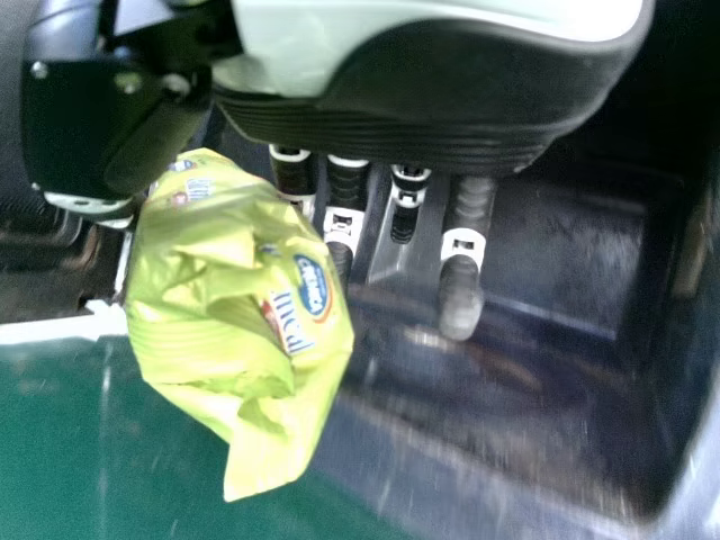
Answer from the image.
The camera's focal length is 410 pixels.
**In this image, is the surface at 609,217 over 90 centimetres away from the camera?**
nope

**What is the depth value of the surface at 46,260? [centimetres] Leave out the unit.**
19.1

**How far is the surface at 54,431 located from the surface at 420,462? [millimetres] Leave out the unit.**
151

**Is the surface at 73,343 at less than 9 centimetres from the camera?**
nope

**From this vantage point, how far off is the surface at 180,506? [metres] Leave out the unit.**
0.121

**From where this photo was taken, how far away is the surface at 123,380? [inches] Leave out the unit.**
7.3

